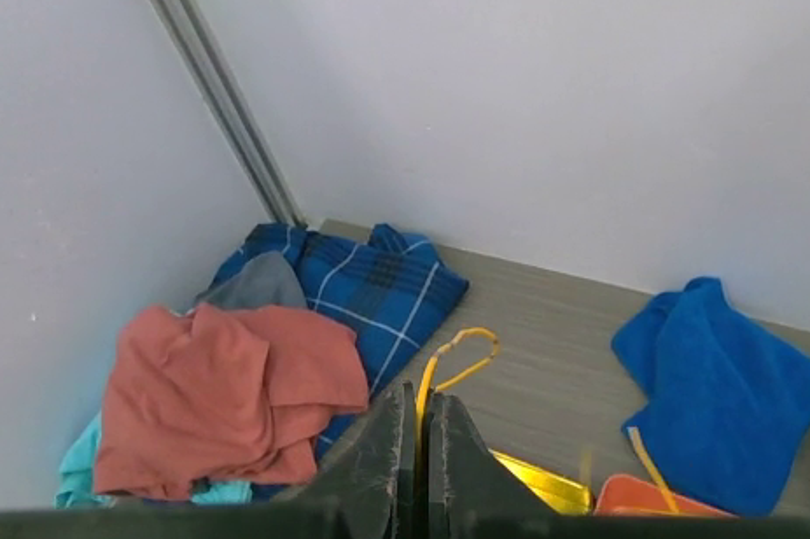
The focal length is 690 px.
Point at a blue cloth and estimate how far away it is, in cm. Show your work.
Location: (735, 396)
Opposite edges: (623, 328), (794, 459)
Span in the image = sqrt((794 - 623)^2 + (459 - 328)^2) = 215 px
True span ≈ 18.8 cm
Distance = focal length * true span / span in the image = 690 * 18.8 / 215 = 60.3 cm
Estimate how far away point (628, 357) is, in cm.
65.1
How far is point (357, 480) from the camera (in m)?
0.093
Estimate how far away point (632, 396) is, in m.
0.640
